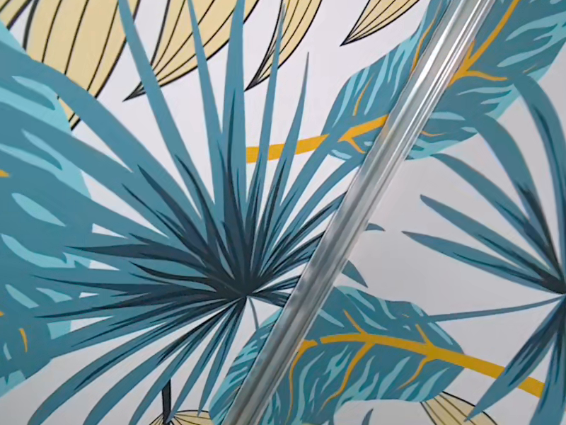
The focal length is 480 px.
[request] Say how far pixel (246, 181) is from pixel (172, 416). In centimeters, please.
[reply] 30.2 cm
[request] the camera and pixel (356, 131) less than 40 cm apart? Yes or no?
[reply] no
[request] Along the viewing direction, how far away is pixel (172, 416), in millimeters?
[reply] 575 mm
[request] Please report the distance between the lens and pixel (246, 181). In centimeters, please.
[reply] 49.3 cm
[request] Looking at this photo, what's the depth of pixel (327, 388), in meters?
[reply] 0.621 m
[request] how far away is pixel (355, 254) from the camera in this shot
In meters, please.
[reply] 0.639 m
